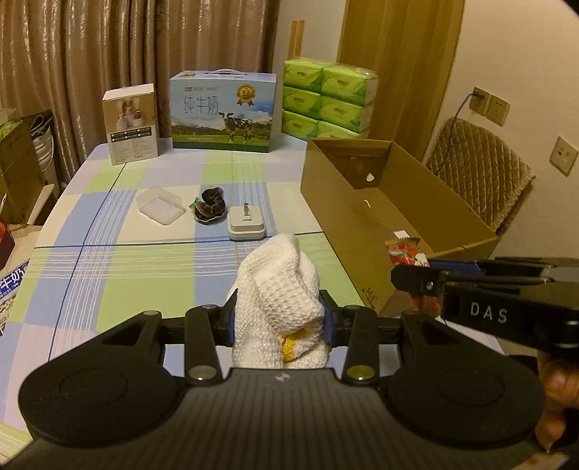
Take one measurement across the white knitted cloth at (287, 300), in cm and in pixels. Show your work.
Real span ≈ 3.7 cm
Edge pixels: (236, 303), (319, 299)
Span in pixels = √((319 - 236)² + (303 - 299)²) = 83 px
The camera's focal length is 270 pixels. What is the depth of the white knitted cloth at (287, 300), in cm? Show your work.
Distance = focal length · real span / span in pixels = 270 · 3.7 / 83 = 12.0 cm
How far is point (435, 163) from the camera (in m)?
0.907
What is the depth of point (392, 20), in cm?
62.3
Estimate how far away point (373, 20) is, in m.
0.619
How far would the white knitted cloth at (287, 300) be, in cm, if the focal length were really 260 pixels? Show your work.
Distance = focal length · real span / span in pixels = 260 · 3.7 / 83 = 11.6 cm
